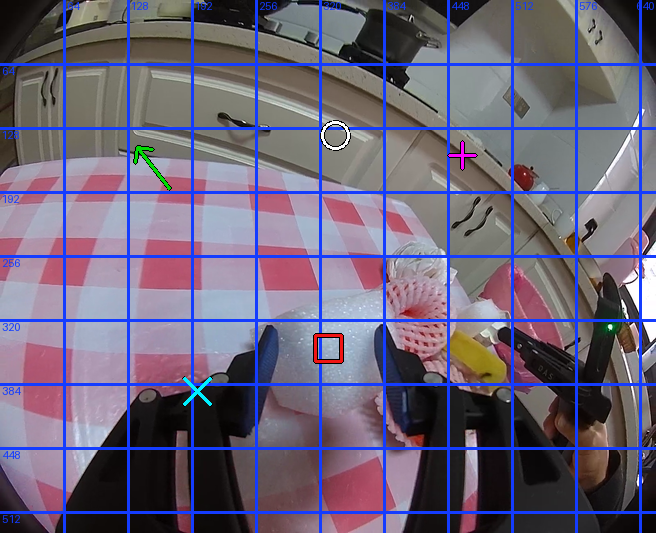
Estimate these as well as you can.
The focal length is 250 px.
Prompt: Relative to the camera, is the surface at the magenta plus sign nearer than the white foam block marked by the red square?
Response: No.

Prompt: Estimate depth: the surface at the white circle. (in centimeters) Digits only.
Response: 50.4

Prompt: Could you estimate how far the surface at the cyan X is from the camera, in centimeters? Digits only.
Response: 6.9

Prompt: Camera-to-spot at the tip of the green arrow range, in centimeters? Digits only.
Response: 47.1

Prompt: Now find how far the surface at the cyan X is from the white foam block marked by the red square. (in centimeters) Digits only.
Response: 7.1

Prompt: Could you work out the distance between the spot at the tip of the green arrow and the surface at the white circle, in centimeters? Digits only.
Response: 52.2

